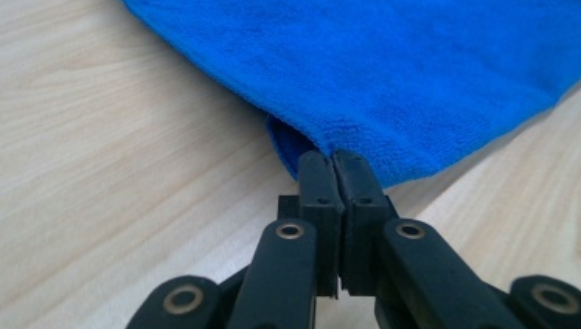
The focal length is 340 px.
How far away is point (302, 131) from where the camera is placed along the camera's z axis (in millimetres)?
125

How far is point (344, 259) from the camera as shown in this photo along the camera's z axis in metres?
0.081

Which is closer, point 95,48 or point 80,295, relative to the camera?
point 80,295

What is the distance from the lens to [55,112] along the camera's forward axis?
6.55 inches

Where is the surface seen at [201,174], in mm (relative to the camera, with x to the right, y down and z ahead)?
(-40, 4, 151)

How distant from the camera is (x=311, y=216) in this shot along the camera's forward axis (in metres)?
0.078

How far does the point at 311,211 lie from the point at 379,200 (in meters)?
0.016

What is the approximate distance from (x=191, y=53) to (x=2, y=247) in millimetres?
116

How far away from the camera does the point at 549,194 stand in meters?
0.151

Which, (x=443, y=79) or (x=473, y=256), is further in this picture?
(x=443, y=79)

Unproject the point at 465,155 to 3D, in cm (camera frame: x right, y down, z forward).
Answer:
(8.1, -0.4, 15.5)

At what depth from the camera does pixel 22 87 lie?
174mm

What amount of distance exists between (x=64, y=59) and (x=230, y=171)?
0.395 ft

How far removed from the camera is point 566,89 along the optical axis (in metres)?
0.182

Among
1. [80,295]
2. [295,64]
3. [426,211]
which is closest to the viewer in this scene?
[80,295]

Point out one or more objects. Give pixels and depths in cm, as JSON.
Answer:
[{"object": "cloth", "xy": [398, 58], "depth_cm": 18.8}]

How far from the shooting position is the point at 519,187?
0.153 m

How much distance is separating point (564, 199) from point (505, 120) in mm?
44
